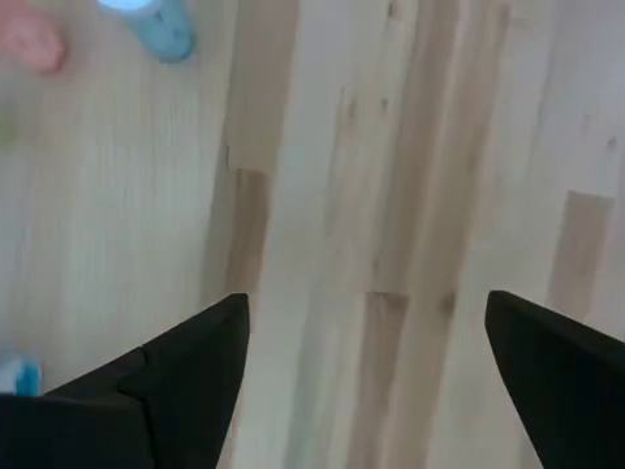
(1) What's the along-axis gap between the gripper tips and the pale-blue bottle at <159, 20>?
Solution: approx. 8 centimetres
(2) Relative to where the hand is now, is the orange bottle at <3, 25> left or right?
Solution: left
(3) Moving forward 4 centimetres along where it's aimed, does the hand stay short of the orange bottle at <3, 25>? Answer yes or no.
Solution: yes
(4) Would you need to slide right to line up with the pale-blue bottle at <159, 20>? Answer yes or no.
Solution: no
